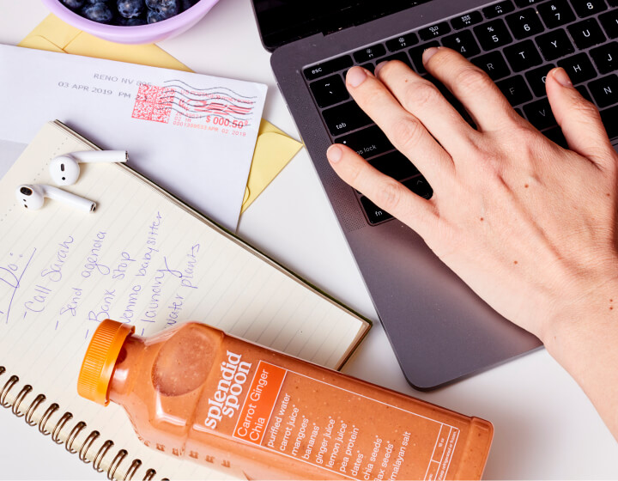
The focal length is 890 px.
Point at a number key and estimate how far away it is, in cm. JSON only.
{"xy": [524, 23], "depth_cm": 45.9}
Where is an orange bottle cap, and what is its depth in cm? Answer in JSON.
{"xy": [101, 360], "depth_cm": 39.1}
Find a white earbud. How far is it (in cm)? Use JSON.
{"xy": [45, 191], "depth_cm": 45.9}
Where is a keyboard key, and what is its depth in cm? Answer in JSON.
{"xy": [366, 142], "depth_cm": 45.0}
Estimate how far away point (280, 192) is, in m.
0.473
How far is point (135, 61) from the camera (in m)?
0.493
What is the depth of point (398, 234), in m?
0.443
